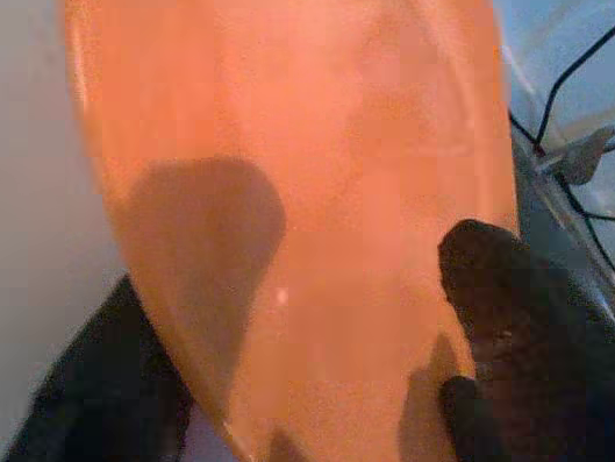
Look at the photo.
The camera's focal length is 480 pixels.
Query: How far does the spot at pixel (457, 94) lie from the point of view of this shot? Use cm. Roughly is fine.
Result: Depth: 20 centimetres.
Query: Estimate how far from the lens the spot at pixel (487, 277) is. Use cm. Roughly is fine.
Result: The depth is 8 centimetres.
Query: Estimate the real-world distance between the spot at pixel (320, 307) and the spot at pixel (457, 94). Use cm. Roughly is fine.
Result: roughly 13 centimetres
Query: Which one is more distant from the lens: the spot at pixel (450, 23) or the spot at pixel (320, 307)?
Result: The spot at pixel (450, 23) is the more distant one.
Query: Hey, which is nearer the camera, the spot at pixel (481, 177) or the spot at pixel (298, 183)?
Result: The closer one is the spot at pixel (298, 183).
